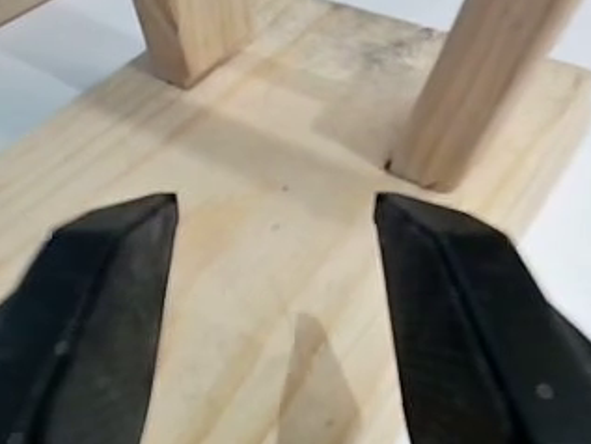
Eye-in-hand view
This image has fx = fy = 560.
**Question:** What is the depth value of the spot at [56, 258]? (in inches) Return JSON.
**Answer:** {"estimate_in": 2.7}

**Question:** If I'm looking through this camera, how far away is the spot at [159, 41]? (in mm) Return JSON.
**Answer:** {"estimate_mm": 179}

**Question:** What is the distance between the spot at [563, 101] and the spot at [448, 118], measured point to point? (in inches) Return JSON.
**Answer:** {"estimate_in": 2.2}

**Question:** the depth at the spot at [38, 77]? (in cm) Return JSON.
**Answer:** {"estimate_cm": 24.5}

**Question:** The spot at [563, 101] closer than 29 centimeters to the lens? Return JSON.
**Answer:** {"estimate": true}

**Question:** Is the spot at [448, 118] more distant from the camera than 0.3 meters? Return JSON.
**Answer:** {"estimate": false}

